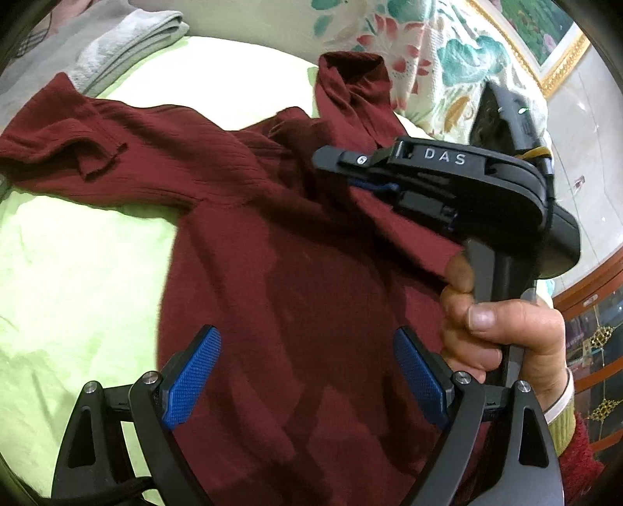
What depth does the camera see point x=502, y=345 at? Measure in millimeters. 94 millimeters
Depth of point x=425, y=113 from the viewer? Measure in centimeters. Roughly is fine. 43 centimeters
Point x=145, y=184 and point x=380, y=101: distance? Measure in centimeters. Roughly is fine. 42 centimeters
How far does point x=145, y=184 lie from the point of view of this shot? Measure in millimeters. 158 millimeters
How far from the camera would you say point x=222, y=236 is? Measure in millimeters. 172 millimeters
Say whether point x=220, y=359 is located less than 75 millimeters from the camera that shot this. Nope
